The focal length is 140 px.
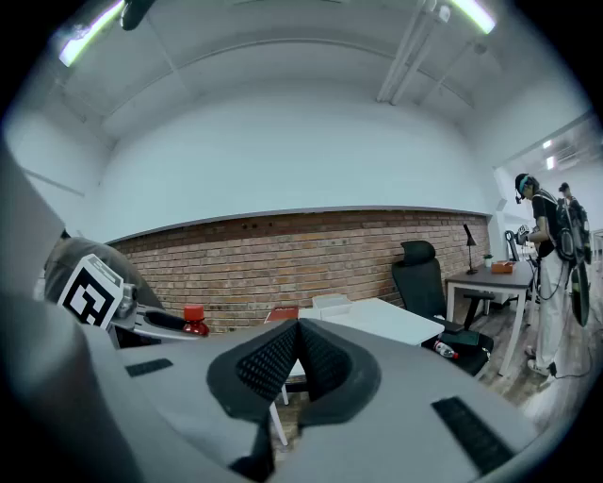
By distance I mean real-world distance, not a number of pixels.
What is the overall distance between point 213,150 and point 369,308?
4.986 feet

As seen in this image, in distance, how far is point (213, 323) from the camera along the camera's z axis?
0.879 m

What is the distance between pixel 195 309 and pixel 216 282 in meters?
0.891

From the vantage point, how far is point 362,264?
3.229 feet

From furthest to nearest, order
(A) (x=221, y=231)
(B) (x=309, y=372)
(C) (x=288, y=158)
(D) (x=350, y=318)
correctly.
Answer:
(A) (x=221, y=231)
(C) (x=288, y=158)
(D) (x=350, y=318)
(B) (x=309, y=372)

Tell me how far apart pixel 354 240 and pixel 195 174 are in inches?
49.36

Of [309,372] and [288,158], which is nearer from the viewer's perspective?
[309,372]

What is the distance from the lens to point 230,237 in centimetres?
96.2

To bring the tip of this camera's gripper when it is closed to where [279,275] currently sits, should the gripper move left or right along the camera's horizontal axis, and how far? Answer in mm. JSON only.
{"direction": "left", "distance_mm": 148}

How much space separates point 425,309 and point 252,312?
3.938 ft

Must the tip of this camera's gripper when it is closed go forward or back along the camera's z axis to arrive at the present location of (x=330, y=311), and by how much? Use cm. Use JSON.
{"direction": "forward", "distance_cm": 56.9}

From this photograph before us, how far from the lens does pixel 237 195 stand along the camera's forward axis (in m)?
0.836

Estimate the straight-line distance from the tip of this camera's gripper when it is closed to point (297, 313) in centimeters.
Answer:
74.2

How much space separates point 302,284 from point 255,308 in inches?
14.50

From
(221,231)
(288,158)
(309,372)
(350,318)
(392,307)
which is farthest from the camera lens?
(221,231)

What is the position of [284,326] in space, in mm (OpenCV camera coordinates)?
(-13, 59, 93)

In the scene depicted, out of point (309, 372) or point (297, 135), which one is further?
point (297, 135)

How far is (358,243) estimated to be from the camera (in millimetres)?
1001

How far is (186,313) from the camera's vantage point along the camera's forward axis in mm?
166

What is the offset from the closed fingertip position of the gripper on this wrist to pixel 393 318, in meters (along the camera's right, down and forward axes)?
(0.459, 0.316, 0.482)

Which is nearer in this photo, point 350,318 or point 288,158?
point 350,318

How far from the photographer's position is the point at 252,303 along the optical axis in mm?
915

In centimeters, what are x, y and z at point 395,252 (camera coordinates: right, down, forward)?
(73.4, 6.6, 100.6)

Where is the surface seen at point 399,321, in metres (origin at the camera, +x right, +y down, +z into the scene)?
(0.457, 0.364, 0.547)

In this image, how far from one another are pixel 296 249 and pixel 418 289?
2.932 ft

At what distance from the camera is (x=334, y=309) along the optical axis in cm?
67.8

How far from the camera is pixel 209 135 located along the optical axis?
2.772ft
